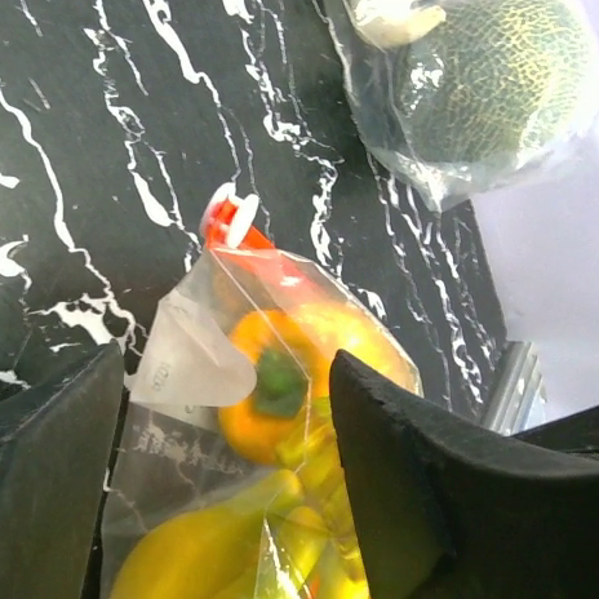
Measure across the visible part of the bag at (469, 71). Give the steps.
Actual size: about 15.4 cm
Endpoints: (350, 105), (596, 37)
Apparent size = sqrt((596 - 350)^2 + (105 - 37)^2) = 255 px
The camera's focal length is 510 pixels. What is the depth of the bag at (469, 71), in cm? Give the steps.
Depth = focal length * actual size / apparent size = 510 * 15.4 / 255 = 30.8 cm
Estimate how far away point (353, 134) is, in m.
0.341
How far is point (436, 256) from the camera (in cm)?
43.0
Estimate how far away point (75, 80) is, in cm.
19.5
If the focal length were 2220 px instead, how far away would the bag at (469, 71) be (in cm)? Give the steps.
Depth = focal length * actual size / apparent size = 2220 * 15.4 / 255 = 134.1 cm
